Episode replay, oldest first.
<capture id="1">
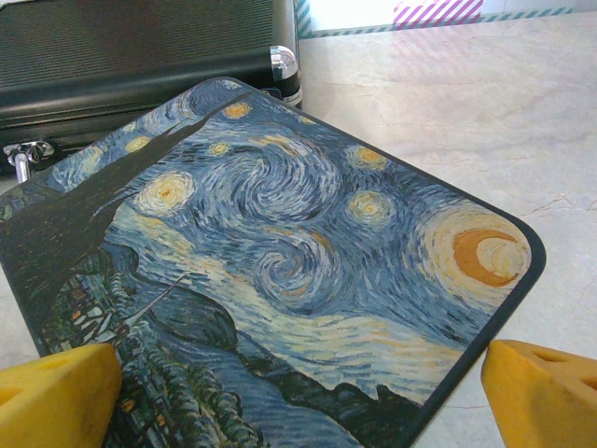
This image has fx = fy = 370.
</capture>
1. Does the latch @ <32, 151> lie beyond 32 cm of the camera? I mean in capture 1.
no
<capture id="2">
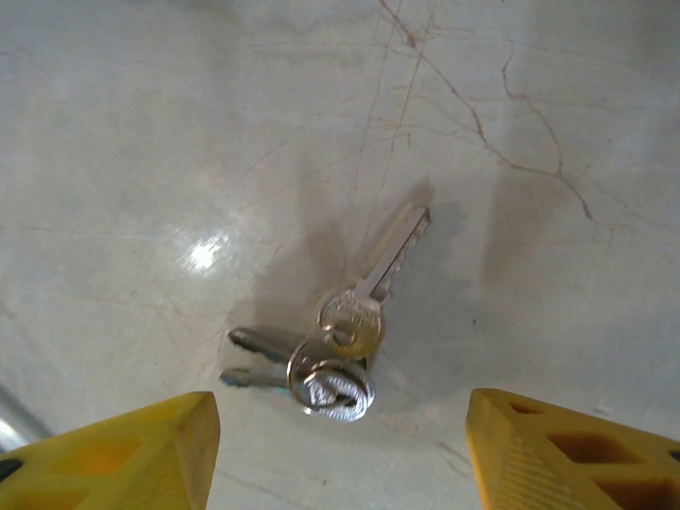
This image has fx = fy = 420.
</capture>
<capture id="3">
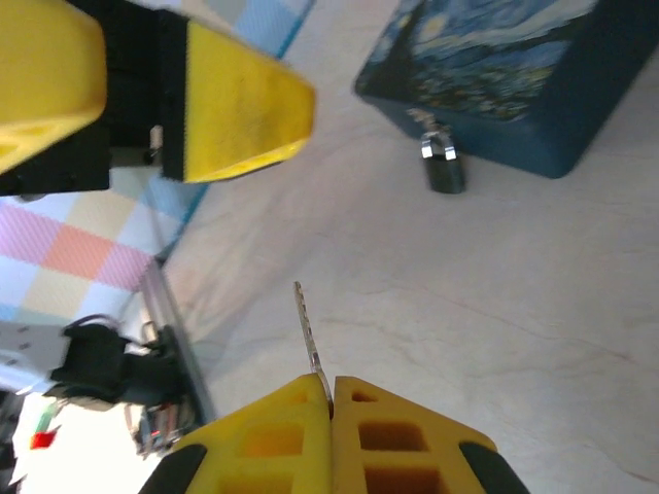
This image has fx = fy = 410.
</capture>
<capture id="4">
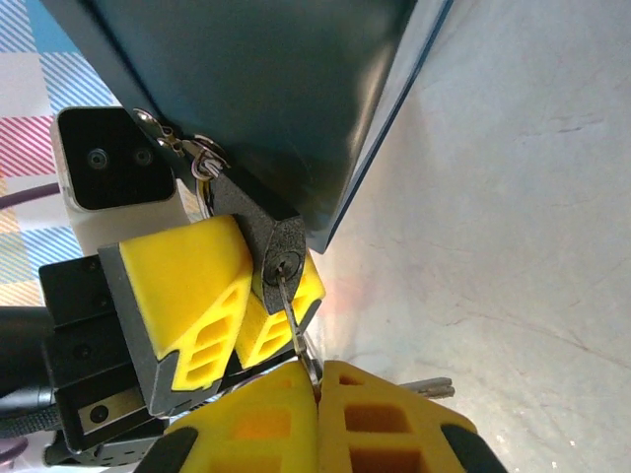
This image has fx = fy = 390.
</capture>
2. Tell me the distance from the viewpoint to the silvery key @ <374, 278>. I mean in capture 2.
Around 9.6 cm.
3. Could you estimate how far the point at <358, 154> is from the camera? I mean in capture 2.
Approximately 9.1 cm.
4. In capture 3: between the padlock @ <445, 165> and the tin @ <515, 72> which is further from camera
The padlock is further.
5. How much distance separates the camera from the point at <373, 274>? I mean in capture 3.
Roughly 35.1 cm from the viewpoint.
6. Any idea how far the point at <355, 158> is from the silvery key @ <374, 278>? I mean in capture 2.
Estimated: 2.7 cm.
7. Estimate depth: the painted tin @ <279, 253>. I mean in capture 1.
Depth: 11.4 cm.
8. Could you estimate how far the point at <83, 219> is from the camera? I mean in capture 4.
15.4 cm, roughly.
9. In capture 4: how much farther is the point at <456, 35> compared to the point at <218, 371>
That's about 5.6 cm.
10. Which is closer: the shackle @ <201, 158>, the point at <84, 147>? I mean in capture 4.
It's the shackle @ <201, 158>.
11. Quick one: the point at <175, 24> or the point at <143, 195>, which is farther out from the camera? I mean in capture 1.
The point at <175, 24>, I'd say.
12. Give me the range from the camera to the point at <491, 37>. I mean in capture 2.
I'd say 8.1 cm.
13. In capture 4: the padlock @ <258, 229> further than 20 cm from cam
no
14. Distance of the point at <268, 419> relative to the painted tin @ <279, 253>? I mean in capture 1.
It's about 4.7 cm.
